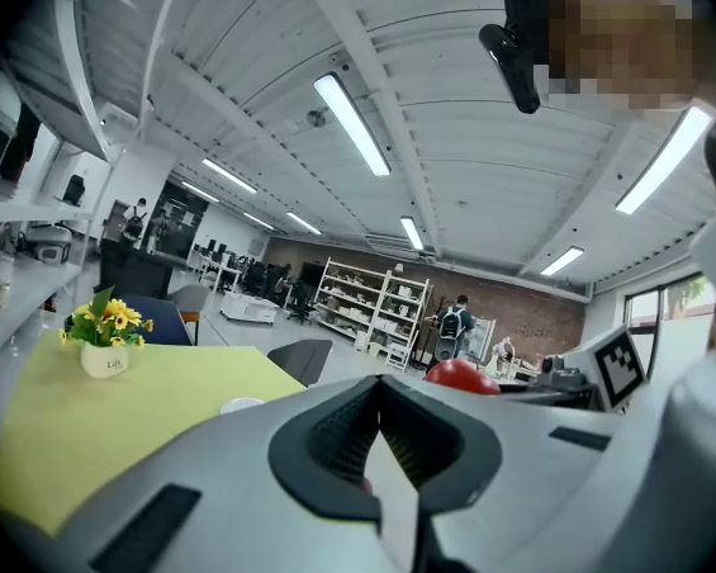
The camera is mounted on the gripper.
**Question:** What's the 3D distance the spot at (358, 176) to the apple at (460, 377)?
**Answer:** 3.27m

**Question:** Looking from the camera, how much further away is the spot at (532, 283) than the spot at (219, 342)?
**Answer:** 1.23m

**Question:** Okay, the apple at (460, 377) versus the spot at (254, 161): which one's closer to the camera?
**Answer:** the apple at (460, 377)

